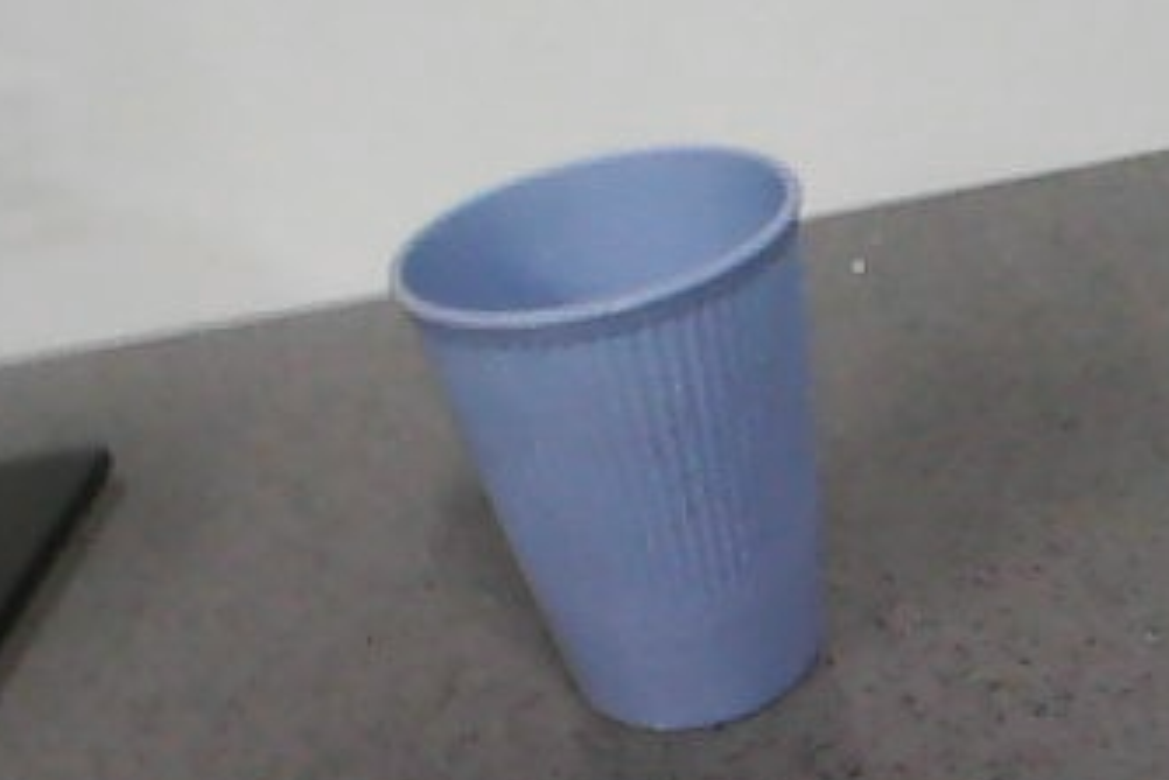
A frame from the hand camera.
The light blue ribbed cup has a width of 67 mm.
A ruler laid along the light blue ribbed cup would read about 119 mm.
